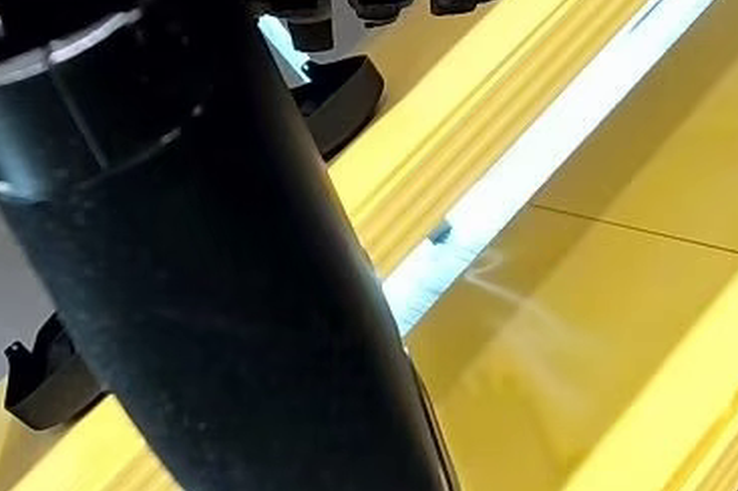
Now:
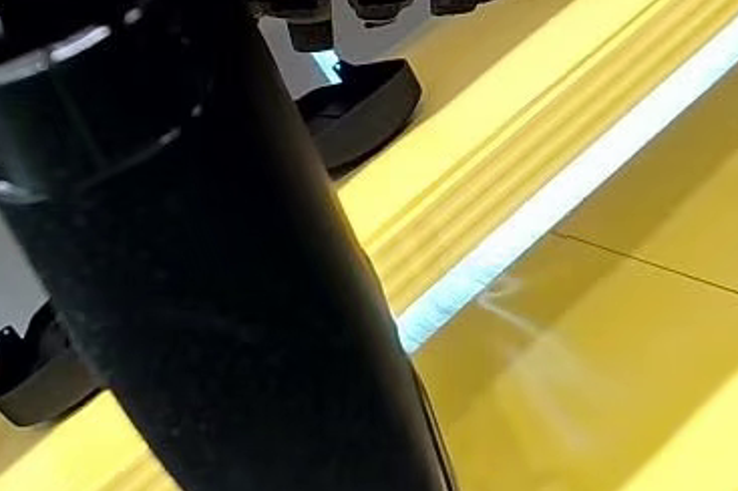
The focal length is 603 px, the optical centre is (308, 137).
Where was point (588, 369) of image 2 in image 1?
[569, 329]
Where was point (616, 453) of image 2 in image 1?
[599, 403]
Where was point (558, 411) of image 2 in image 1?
[544, 371]
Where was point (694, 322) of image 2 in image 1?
[662, 275]
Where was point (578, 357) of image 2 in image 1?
[559, 319]
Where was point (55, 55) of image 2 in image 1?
on the gripper
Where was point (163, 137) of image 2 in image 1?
on the gripper
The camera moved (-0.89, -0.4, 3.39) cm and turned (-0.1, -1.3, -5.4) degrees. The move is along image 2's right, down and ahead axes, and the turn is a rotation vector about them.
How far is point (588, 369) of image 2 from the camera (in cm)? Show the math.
Match in image 1: (569, 329)
Lens distortion: small
Corrected for the turn = (569, 329) rotated by (0.1, 1.3, 5.4) degrees = (566, 354)
Disparity in x = 566 − 588 = -22 px
Pixels from centre = 566 − 308 = 258 px
Depth = (focal length × move right − pixels from centre × move ahead) ÷ disparity = (603 × (-0.89) − 258 × 3.39) ÷ (-22) = (-536.67 − 874.62) ÷ (-22) = -1411.29 ÷ (-22) = 64.1 cm
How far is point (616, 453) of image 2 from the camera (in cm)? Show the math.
Match in image 1: (599, 403)
Lens distortion: small
Corrected for the turn = (599, 403) rotated by (0.1, 1.3, 5.4) degrees = (589, 432)
Disparity in x = 589 − 616 = -27 px
Pixels from centre = 589 − 308 = 281 px
Depth = (focal length × move right − pixels from centre × move ahead) ÷ disparity = (603 × (-0.89) − 281 × 3.39) ÷ (-27) = (-536.67 − 952.59) ÷ (-27) = -1489.26 ÷ (-27) = 55.2 cm
